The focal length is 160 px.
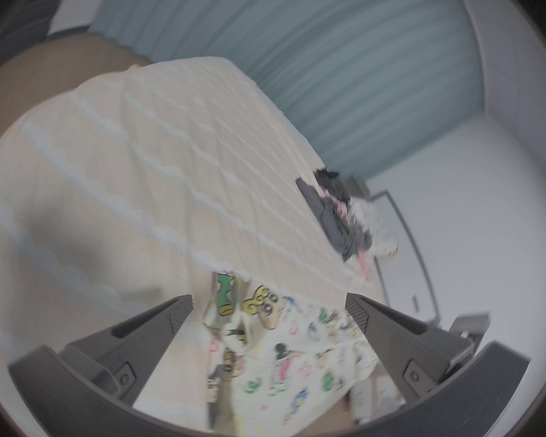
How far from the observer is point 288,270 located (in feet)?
0.922

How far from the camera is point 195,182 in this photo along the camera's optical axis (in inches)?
7.93

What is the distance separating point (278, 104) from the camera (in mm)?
1214

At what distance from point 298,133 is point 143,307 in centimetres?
122.6

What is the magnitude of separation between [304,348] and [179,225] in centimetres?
23.4

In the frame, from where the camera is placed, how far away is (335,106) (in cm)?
122.6

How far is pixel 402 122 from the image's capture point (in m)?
1.288

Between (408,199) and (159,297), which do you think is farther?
(408,199)

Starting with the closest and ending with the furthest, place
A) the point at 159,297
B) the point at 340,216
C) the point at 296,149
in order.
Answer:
the point at 159,297
the point at 340,216
the point at 296,149

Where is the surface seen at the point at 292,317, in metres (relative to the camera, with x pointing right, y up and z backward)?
(0.029, -0.150, -0.221)

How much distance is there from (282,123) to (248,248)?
0.790 meters

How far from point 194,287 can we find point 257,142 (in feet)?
1.319

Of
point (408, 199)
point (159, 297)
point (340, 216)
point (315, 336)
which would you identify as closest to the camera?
point (159, 297)

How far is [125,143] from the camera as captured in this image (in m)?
0.135

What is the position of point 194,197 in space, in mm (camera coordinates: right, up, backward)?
(-98, 26, -191)

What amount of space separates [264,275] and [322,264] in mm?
232

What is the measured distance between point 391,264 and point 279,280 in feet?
5.270

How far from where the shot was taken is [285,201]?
0.393 m

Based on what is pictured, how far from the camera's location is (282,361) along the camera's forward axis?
0.502ft

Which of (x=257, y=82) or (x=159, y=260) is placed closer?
(x=159, y=260)

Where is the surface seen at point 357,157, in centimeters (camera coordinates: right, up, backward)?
(98.4, 70.8, -170.5)

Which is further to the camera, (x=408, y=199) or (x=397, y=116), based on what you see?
(x=408, y=199)

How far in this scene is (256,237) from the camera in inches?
9.77
